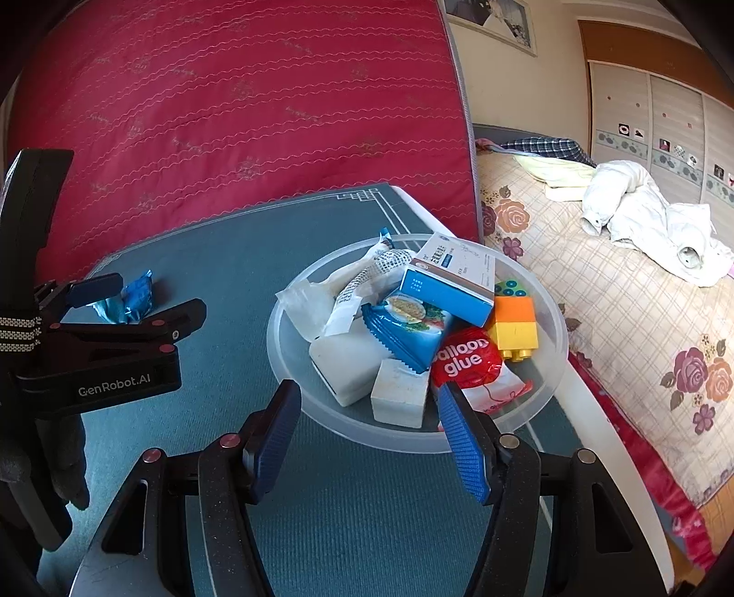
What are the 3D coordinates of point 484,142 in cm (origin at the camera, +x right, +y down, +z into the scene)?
(54.2, -78.1, 105.7)

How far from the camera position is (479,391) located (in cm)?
14.8

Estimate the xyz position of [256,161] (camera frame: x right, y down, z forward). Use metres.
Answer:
(-0.275, -0.374, 0.595)

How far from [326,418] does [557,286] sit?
2.767 feet

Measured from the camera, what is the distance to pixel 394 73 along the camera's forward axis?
56.7cm

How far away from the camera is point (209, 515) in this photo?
1.73 inches

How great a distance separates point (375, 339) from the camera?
18.5cm

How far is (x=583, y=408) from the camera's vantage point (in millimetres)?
154

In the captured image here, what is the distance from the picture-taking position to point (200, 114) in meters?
0.50

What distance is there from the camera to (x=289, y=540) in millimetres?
114

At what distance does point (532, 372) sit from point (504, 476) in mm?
148

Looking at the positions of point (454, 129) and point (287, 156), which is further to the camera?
point (454, 129)

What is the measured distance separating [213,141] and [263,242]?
431mm

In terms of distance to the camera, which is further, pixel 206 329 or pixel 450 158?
pixel 450 158

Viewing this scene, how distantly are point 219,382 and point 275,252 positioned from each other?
213mm

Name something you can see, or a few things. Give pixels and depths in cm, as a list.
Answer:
- bowl (548,368): 15.4 cm

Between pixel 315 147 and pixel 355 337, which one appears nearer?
pixel 355 337

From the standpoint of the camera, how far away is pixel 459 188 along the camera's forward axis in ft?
2.38
